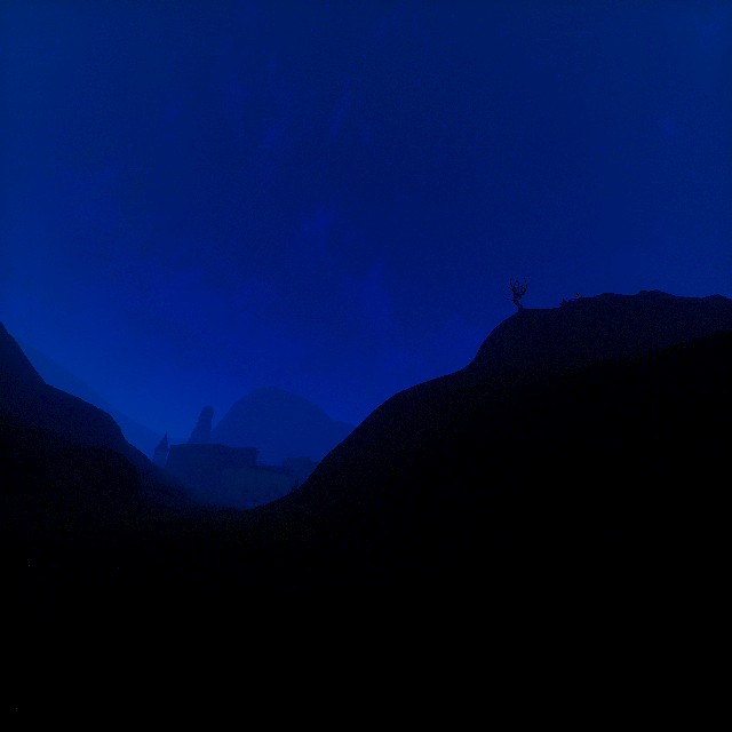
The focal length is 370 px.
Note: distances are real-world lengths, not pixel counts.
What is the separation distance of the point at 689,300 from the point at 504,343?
15732 mm

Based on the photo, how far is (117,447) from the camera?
132 feet

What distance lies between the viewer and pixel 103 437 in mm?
39188

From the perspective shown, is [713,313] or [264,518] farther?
[713,313]

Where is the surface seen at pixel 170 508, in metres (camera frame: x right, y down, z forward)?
(-13.28, 9.70, 24.92)

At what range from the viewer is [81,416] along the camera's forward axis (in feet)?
129

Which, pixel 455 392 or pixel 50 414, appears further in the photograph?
pixel 50 414

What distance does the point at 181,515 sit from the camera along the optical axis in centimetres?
2230

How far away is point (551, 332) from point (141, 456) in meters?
55.3

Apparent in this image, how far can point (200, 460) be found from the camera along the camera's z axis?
78.8 meters

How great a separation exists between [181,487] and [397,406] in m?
39.6

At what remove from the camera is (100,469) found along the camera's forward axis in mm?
21391

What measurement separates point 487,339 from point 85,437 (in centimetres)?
4105

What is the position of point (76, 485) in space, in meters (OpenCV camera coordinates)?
(-13.96, 5.76, 17.62)

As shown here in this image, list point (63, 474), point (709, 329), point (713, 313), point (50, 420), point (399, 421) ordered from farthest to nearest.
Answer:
point (50, 420) > point (713, 313) > point (709, 329) > point (399, 421) > point (63, 474)

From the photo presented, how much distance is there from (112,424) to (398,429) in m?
41.0

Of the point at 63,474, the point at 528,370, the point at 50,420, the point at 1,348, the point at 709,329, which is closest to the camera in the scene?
the point at 63,474

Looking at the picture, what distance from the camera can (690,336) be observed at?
24547mm

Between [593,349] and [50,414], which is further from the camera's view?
[50,414]

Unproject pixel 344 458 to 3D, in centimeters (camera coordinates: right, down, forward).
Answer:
(-142, 619, 2459)

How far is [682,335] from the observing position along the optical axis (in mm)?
25141

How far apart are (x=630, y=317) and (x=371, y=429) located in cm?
2340

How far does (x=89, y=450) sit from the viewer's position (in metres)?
22.6
